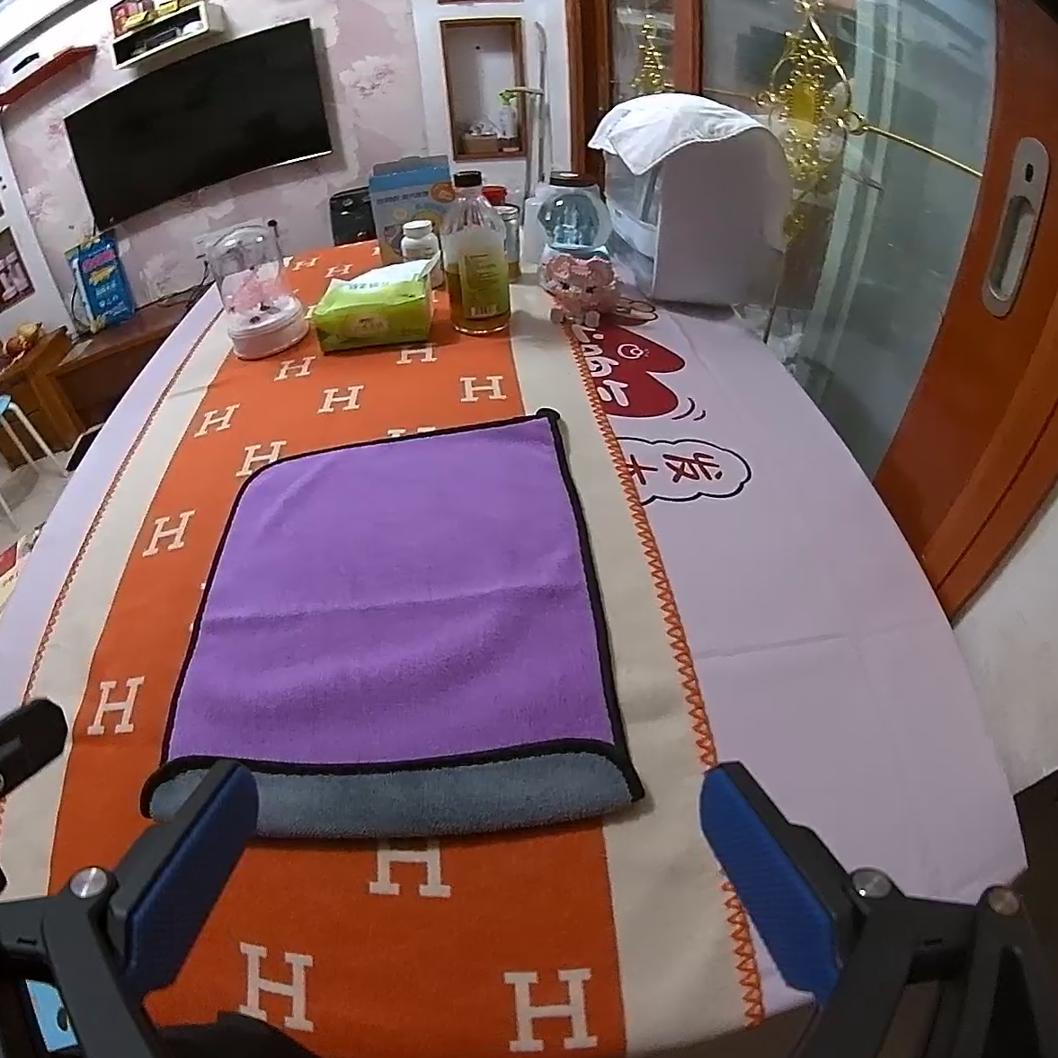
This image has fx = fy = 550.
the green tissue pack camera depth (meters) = 0.557
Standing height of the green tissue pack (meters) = 0.074
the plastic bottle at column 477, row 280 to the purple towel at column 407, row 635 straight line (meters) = 0.429
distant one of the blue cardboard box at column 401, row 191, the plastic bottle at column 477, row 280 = blue cardboard box
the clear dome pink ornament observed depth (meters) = 0.600
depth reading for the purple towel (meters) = 0.359
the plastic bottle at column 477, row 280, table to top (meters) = 0.193
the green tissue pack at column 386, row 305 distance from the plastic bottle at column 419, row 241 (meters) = 0.185
